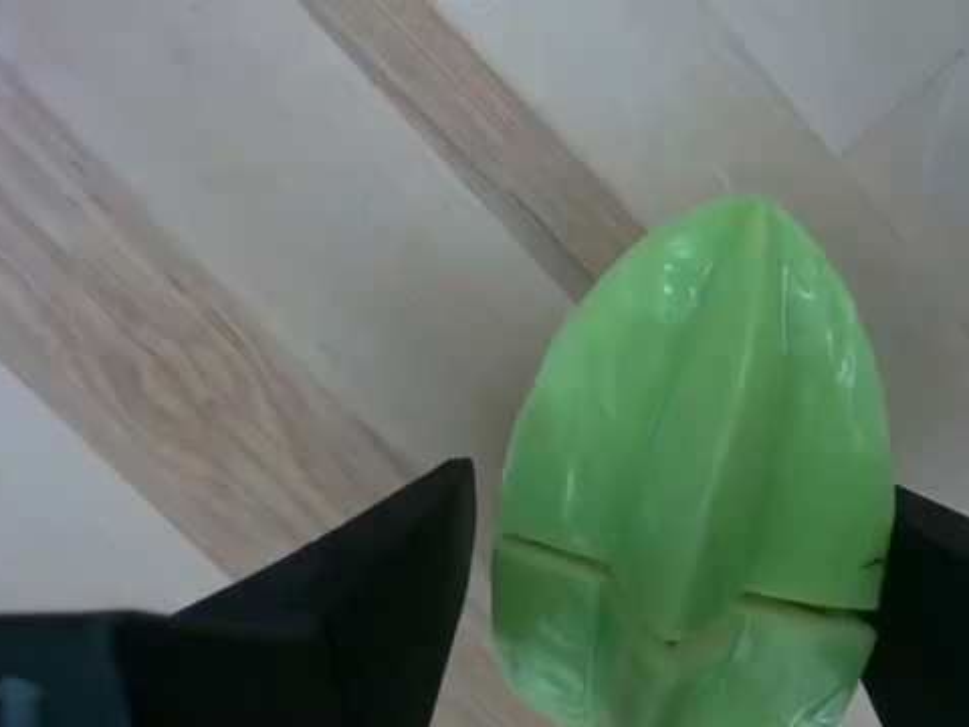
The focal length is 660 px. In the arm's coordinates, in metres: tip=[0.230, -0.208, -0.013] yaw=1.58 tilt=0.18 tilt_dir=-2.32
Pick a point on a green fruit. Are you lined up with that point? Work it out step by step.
Green fruit: pixel (699, 449)
Going straight down, the gripper lands at: (634, 483)
Error right in the picture: about 0.008 m
Error up in the picture: about 0.017 m
Picture right, in the arm's axes = (cos(yaw), sin(yaw)) = (cos(1.58), sin(1.58)) = (-0.009, 1.000)
Picture up, in the arm's axes = (-sin(yaw), cos(yaw)) = (-1.000, -0.009)
Move = error right * picture right + error up * picture up = 0.008 * (-0.009, 1.000) + 0.017 * (-1.000, -0.009) = (-0.017, 0.008) m
Goal = tip + move = (0.230, -0.208) + (-0.017, 0.008) = (0.213, -0.200) m
Length of the move = sqrt((-0.017)^2 + 0.008^2) = 0.019 m
Lined up (within 0.02 m)? 0.019 < 0.02, so yes
